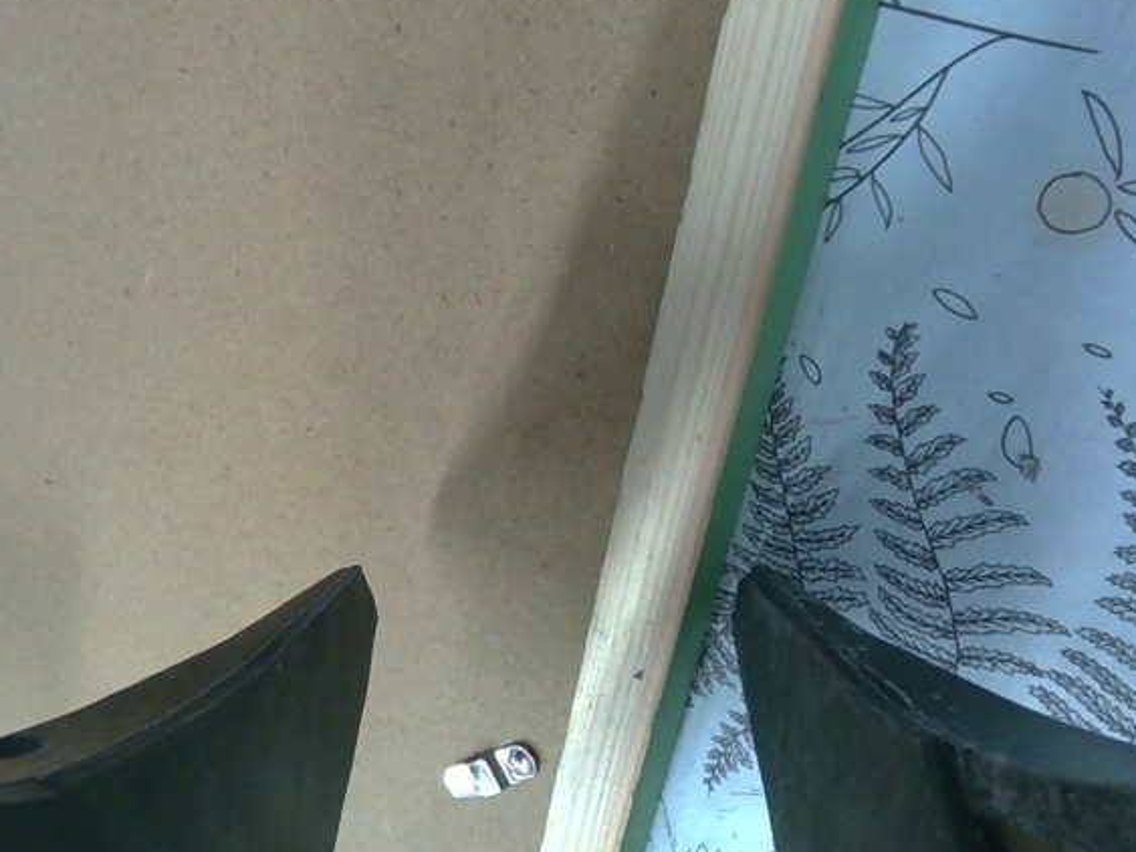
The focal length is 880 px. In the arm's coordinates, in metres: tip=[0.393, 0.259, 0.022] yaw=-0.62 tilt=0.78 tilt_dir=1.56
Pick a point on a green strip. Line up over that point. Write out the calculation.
Green strip: at (747, 429)
Going straight down, the gripper lands at: (574, 572)
Gap right in the image ≈ 0.028 m
Gap up in the image ≈ 0.028 m
Image right, in the arm's axes = (cos(yaw), sin(yaw)) = (cos(-0.62), sin(-0.62)) = (0.814, -0.581)
Image up, in the arm's axes = (-sin(yaw), cos(yaw)) = (0.581, 0.814)
Move = gap right · image right + gap up · image up = 0.028 · (0.814, -0.581) + 0.028 · (0.581, 0.814) = (0.039, 0.007) m
Goal = tip + move = (0.393, 0.259) + (0.039, 0.007) = (0.432, 0.266) m
Length of the move = √(0.039² + 0.007²) = 0.040 m
Lined up already (within 0.02 m)? 0.040 ≥ 0.02, so no
